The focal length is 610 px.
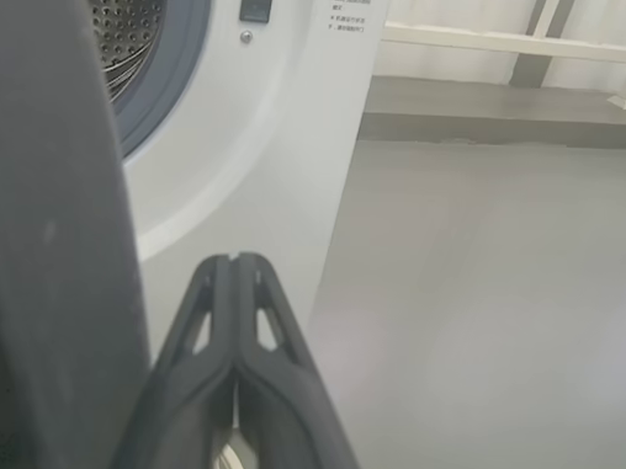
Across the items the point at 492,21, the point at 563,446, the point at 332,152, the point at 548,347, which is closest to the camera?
the point at 332,152

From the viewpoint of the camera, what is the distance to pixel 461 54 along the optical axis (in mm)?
1539

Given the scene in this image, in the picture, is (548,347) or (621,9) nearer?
(548,347)

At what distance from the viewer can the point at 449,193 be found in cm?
120.6

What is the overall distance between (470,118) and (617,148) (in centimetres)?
41.0

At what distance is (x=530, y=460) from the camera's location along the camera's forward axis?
28.90 inches

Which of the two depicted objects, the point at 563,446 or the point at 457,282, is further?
the point at 457,282

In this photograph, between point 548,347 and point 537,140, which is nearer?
point 548,347

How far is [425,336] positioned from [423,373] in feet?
0.22

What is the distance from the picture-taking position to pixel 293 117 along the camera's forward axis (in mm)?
460

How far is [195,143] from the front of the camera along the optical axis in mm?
460

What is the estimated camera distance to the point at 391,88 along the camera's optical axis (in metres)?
1.47

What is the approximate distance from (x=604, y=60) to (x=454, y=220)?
719 mm

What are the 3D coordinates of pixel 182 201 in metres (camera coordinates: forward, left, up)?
(0.484, 0.103, 0.026)

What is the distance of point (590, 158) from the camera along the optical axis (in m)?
1.47

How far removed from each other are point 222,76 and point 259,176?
86 mm

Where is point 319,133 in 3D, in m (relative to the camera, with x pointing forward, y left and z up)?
(0.476, -0.005, 0.078)

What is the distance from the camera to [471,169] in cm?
131.7

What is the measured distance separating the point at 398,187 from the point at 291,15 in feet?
2.62

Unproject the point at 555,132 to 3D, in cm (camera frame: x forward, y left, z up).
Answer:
(148.2, -56.2, 24.1)

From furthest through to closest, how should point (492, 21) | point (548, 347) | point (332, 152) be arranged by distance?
point (492, 21) → point (548, 347) → point (332, 152)

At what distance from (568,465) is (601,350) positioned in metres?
0.23

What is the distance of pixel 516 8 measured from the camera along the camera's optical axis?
1451mm
